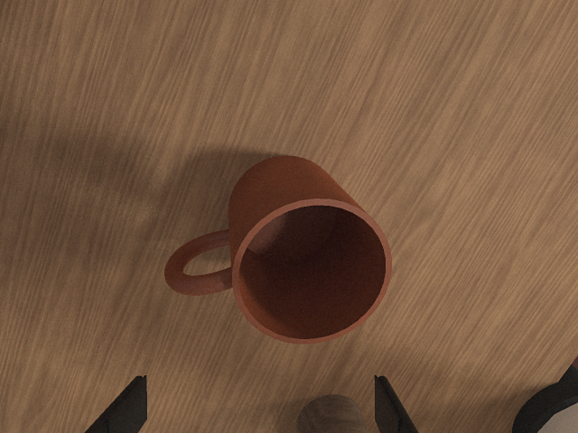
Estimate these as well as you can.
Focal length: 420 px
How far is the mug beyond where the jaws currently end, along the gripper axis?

5.9 in

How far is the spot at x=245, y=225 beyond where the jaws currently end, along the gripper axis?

2.2 in

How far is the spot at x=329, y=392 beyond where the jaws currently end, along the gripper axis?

7.8 in

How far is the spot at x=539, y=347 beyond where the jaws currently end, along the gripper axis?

8.5 in

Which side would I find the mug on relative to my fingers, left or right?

right

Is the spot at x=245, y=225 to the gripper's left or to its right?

left

